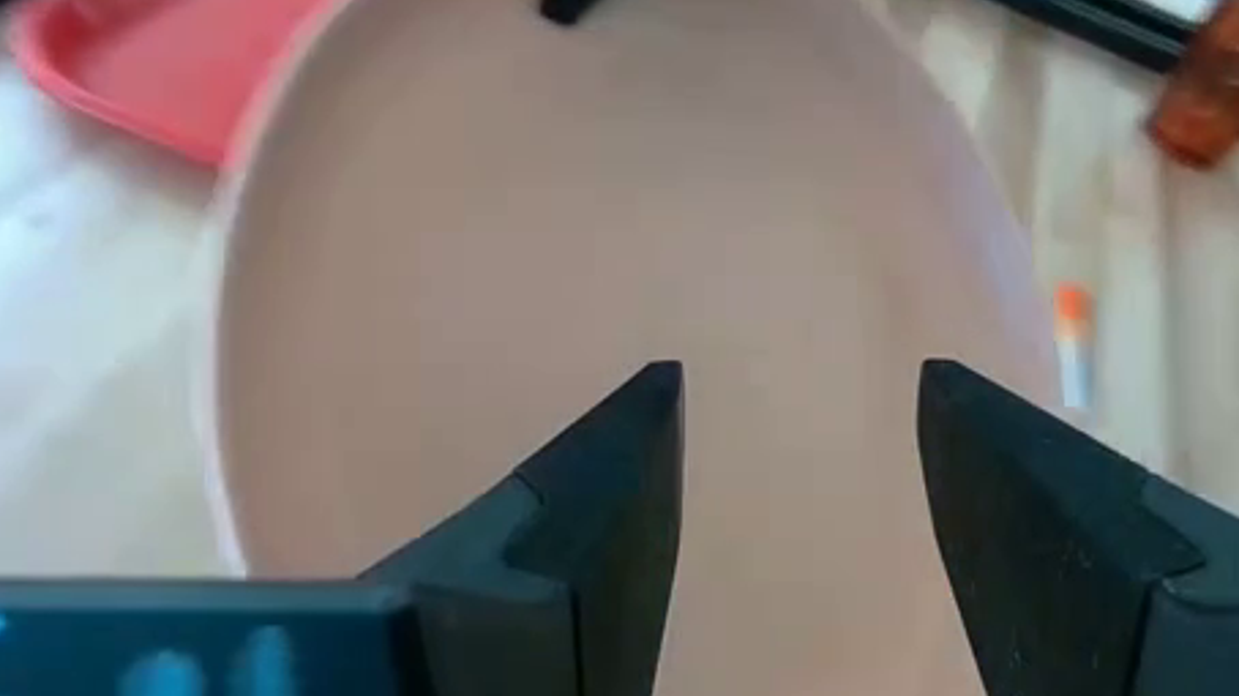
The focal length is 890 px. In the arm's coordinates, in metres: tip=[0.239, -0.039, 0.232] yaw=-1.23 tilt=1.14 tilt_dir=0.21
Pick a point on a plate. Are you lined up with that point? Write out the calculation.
Plate: at (590, 271)
Where the gripper would land, going straight down: below the image
Gap right in the image ~ -0.025 m
Gap up in the image ~ 0.099 m
Image right, in the arm's axes = (cos(yaw), sin(yaw)) = (cos(-1.23), sin(-1.23)) = (0.334, -0.942)
Image up, in the arm's axes = (-sin(yaw), cos(yaw)) = (0.942, 0.334)
Move = gap right * image right + gap up * image up = -0.025 * (0.334, -0.942) + 0.099 * (0.942, 0.334) = (0.085, 0.057) m
Target = tip + move = (0.239, -0.039) + (0.085, 0.057) = (0.324, 0.018) m
Distance to move = sqrt(0.085**2 + 0.057**2) = 0.102 m
Lined up (within 0.02 m)? 0.102 >= 0.02, so no
